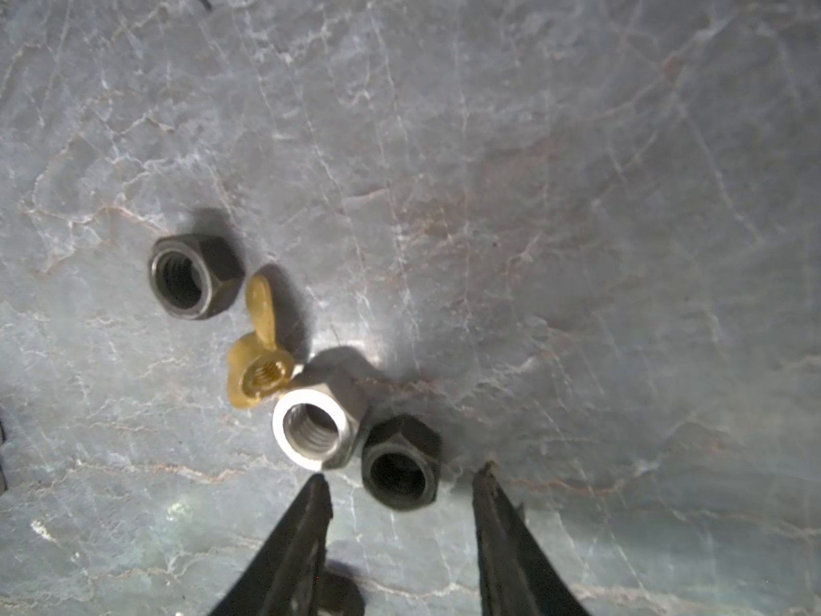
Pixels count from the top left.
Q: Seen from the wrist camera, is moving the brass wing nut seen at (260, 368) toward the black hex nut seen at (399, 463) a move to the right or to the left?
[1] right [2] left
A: 1
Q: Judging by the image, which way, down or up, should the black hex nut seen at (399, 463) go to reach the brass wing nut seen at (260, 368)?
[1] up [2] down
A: 1
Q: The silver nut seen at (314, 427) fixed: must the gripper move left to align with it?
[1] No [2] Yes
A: 2
